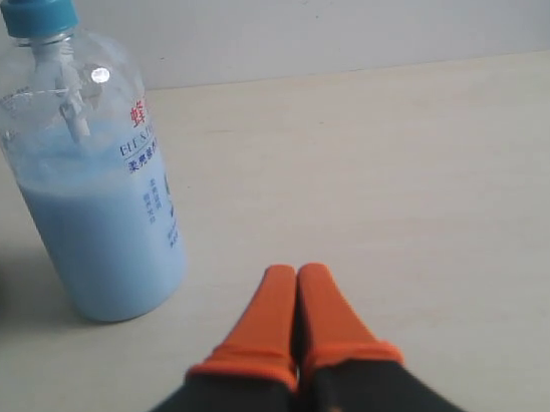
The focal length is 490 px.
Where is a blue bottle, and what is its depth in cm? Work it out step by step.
Pixel: (105, 224)
Endpoints: (5, 159), (145, 99)
Size in pixels = √((145 - 5)² + (159 - 99)²) = 152 px
Real size ≈ 8.6 cm
Distance from the camera = focal length × real size / size in pixels = 490 × 8.6 / 152 = 27.7 cm
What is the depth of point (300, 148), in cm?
52.5
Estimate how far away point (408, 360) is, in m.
0.306
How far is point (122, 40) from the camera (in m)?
0.640
